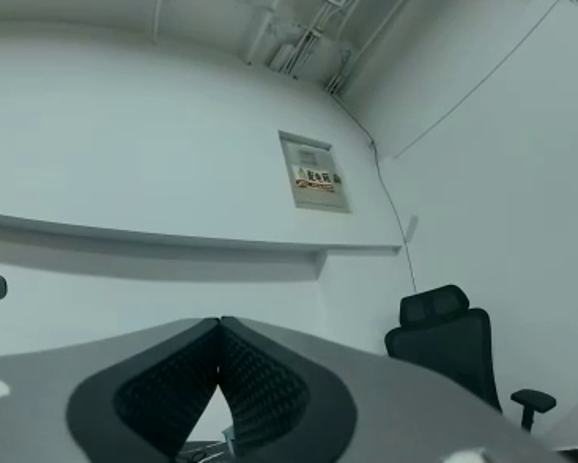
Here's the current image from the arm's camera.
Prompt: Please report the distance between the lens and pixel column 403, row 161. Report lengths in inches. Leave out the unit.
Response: 65.4

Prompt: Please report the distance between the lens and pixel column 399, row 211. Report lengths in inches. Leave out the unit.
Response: 66.7

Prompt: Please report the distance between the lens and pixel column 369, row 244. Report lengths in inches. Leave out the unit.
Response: 55.1

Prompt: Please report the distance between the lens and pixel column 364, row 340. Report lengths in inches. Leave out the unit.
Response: 47.3

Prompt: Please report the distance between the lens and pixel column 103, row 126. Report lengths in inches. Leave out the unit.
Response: 30.2

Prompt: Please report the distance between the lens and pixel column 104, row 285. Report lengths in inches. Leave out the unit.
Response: 28.4

